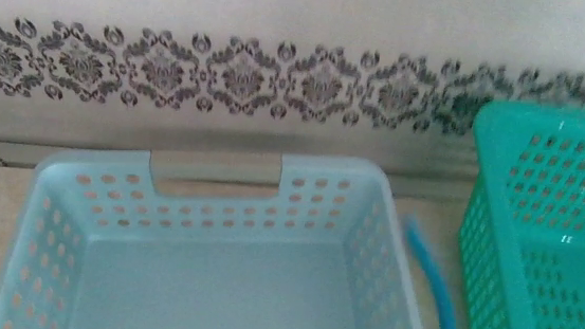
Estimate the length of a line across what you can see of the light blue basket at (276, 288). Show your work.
Real size ≈ 20.9 cm
Edges: (0, 278), (418, 318)
Apparent size = √((418 - 0)² + (318 - 278)²) = 420 px
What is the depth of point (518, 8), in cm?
25.9
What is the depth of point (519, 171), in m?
0.30
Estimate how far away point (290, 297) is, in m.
0.29
